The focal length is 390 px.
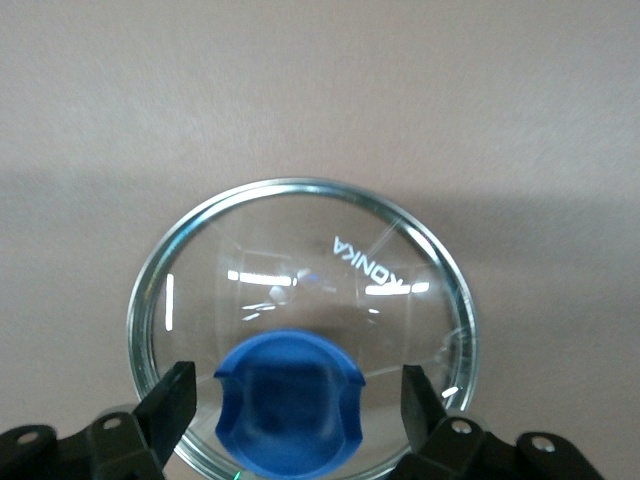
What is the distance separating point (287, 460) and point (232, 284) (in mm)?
83

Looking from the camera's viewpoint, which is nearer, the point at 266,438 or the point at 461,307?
the point at 266,438

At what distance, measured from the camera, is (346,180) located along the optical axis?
0.18m

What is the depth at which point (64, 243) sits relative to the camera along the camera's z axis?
192mm

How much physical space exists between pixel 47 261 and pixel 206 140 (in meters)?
0.10

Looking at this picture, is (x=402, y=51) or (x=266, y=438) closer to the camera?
(x=266, y=438)

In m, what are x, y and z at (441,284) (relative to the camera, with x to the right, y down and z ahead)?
(0.058, 0.020, 0.190)

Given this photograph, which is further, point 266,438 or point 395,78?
point 395,78

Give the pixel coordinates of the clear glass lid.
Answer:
[301,301]

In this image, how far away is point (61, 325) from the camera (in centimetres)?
20.0

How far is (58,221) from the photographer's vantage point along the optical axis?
0.625 ft

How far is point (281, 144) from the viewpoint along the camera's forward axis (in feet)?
0.59

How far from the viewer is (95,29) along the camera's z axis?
0.574ft

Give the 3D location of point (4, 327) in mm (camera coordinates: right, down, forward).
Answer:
(-167, 44, 201)

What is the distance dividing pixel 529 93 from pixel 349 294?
0.410 feet

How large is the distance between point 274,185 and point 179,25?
8.3 cm

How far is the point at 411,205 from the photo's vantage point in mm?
185

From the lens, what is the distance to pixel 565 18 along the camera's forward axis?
0.17 meters
